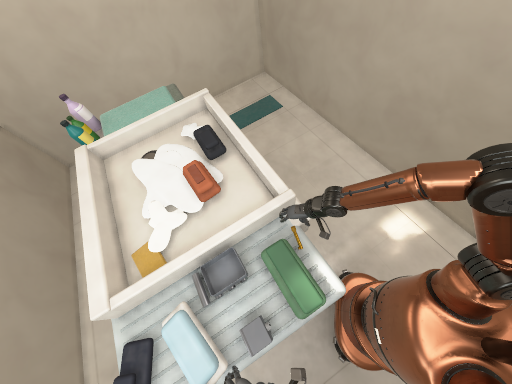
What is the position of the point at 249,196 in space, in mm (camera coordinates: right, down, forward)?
(-34, 24, 1021)

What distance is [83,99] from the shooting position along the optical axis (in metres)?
2.110

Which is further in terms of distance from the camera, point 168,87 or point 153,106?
point 168,87

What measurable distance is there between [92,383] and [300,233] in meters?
1.896

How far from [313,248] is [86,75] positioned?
2713 mm

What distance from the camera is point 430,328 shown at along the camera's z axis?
1.806 ft

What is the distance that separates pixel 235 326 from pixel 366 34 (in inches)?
79.86

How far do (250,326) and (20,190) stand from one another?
2421 millimetres

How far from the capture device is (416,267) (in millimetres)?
1464

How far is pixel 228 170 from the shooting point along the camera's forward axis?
112.3cm

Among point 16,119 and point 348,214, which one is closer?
point 348,214

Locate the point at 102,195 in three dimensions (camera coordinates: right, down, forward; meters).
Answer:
(-0.872, 0.020, 1.096)

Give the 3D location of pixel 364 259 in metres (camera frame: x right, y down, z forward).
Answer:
(0.865, 0.538, 1.539)

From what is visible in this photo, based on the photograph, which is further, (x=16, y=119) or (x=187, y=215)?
(x=16, y=119)

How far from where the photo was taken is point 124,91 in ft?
7.374

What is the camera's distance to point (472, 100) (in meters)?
1.110

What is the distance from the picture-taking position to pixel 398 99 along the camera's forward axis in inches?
57.64

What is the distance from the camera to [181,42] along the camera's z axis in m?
2.188

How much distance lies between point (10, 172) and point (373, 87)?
10.781 feet

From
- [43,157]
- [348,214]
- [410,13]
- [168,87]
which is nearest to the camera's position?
[410,13]

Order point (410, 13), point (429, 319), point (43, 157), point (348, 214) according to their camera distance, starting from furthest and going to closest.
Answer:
1. point (43, 157)
2. point (348, 214)
3. point (410, 13)
4. point (429, 319)

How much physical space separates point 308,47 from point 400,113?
1.145 m

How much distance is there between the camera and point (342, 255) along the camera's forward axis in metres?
1.575
